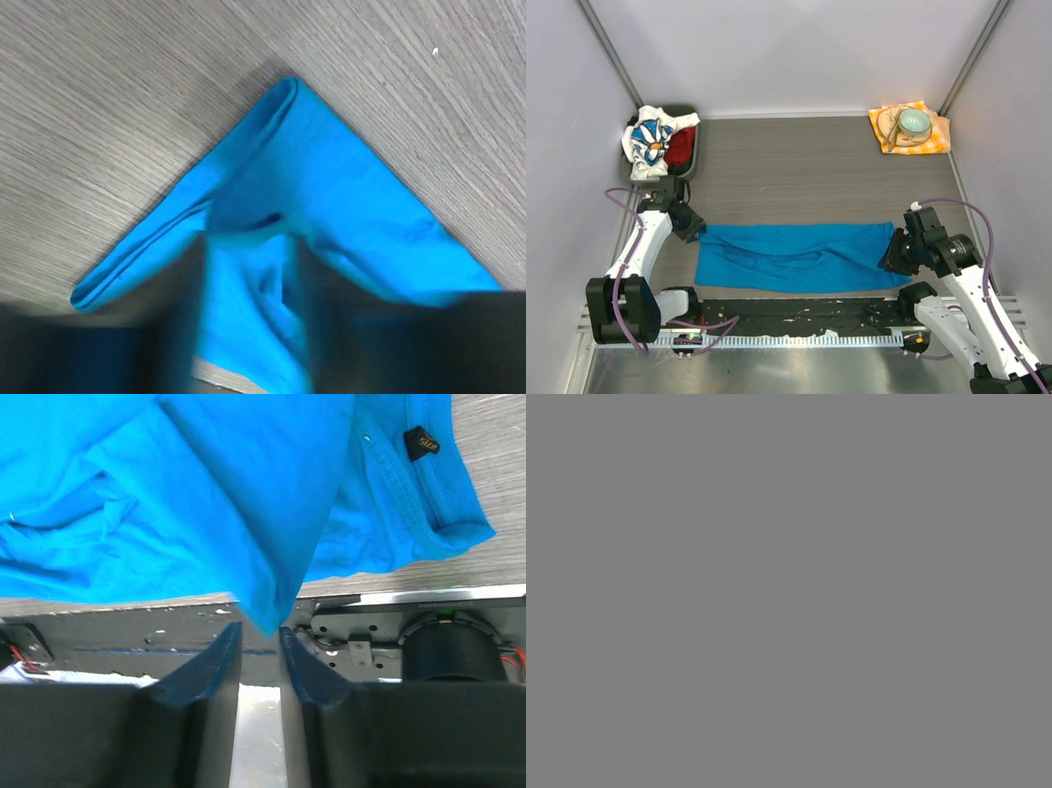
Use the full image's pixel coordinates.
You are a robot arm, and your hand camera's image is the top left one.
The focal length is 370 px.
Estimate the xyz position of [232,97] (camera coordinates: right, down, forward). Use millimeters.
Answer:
(-15, -48, 179)

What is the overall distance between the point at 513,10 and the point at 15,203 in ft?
0.88

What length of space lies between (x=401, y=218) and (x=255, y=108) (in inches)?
4.98

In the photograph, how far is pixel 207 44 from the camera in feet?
0.53

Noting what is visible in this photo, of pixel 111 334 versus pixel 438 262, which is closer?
pixel 111 334

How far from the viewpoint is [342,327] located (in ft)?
0.16

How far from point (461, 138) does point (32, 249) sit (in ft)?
0.84

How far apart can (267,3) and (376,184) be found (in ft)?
0.40

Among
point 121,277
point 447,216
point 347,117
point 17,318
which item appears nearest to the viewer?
point 17,318

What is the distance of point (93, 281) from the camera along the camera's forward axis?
22.4 centimetres

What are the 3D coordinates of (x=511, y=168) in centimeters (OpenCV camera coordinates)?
(16.3, -1.9, 24.3)

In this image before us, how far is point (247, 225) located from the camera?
22.1 centimetres

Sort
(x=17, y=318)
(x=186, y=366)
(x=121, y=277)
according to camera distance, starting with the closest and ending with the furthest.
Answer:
(x=17, y=318), (x=186, y=366), (x=121, y=277)

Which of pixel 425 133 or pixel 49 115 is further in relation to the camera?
pixel 425 133

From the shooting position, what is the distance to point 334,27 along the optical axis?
16.9 centimetres

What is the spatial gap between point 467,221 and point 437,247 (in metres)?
0.03

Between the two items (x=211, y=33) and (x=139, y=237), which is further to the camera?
(x=139, y=237)

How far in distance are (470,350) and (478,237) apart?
28.5cm

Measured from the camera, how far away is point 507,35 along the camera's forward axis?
0.19 m

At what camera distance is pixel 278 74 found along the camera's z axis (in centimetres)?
17.6

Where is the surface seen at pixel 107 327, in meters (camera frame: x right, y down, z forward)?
(-0.018, 0.015, 0.042)

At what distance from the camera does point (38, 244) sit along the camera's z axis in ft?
0.67

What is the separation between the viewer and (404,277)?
27.8 cm
